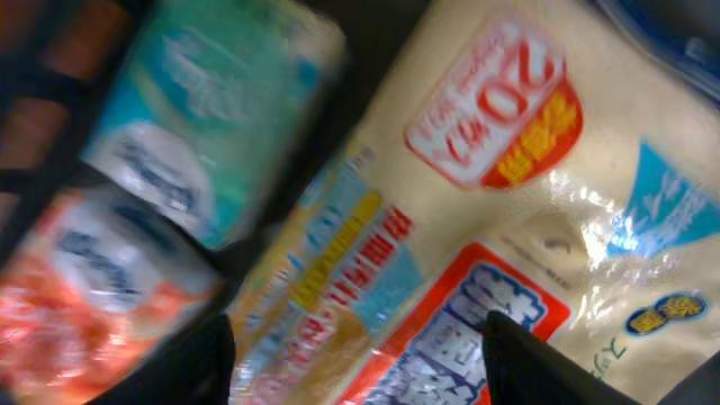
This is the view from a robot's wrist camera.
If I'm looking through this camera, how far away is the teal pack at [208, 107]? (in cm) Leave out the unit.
10
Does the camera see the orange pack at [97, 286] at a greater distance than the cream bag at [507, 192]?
Yep.
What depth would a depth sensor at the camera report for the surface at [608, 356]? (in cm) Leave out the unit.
10
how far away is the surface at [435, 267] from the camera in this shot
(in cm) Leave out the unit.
9
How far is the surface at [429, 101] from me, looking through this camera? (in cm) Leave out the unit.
9
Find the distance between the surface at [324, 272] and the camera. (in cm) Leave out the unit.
10
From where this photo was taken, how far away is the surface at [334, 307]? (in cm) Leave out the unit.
10
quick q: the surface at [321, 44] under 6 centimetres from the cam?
Nope.
